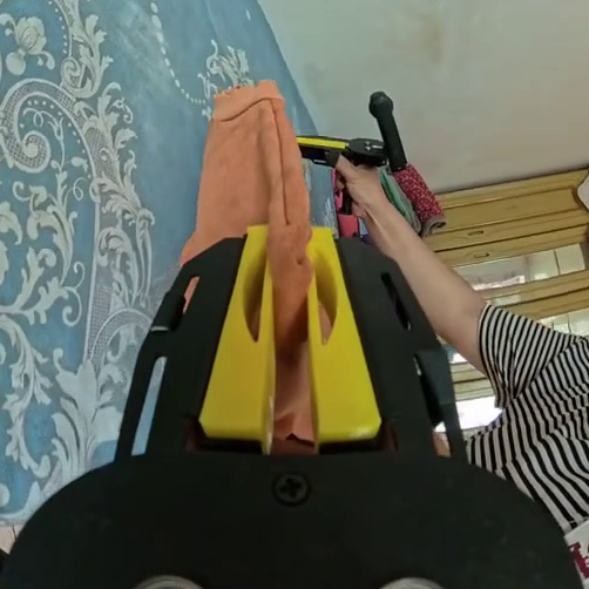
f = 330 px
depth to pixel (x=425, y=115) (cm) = 136.4
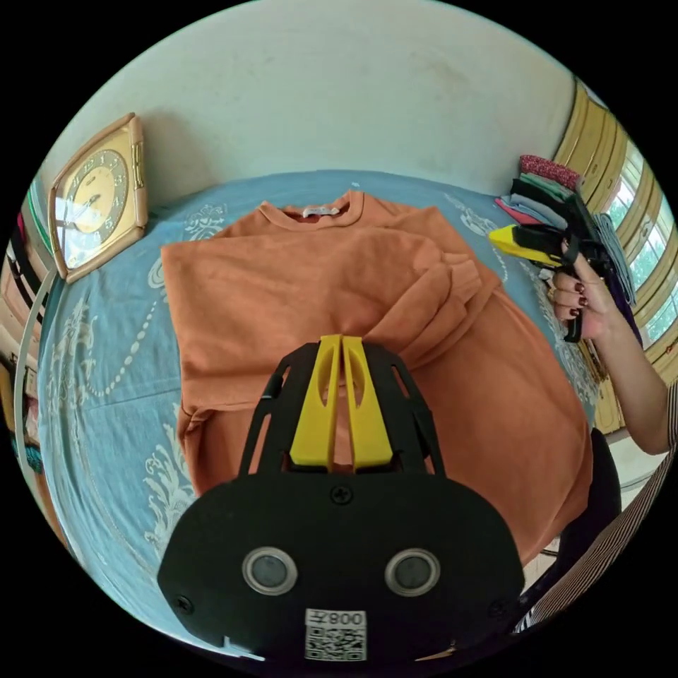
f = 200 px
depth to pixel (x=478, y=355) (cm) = 27.6
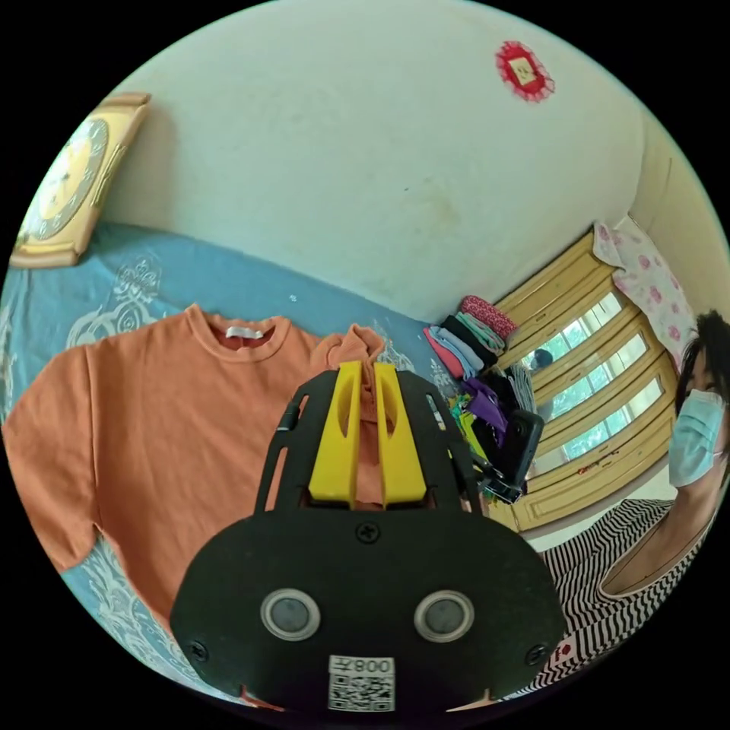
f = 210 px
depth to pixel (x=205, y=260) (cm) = 44.1
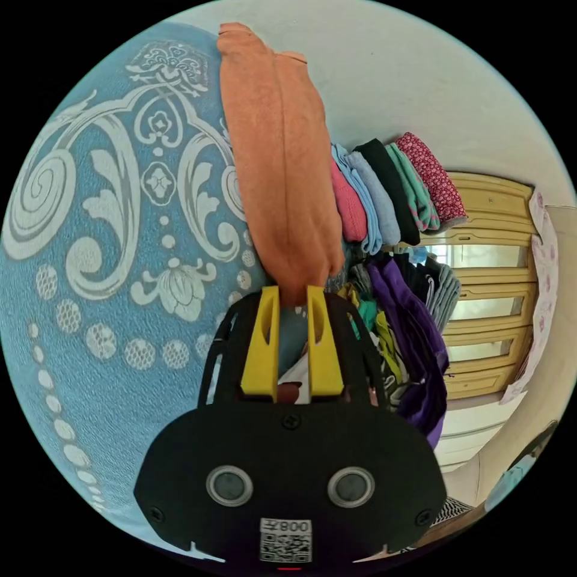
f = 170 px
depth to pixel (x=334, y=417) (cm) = 4.8
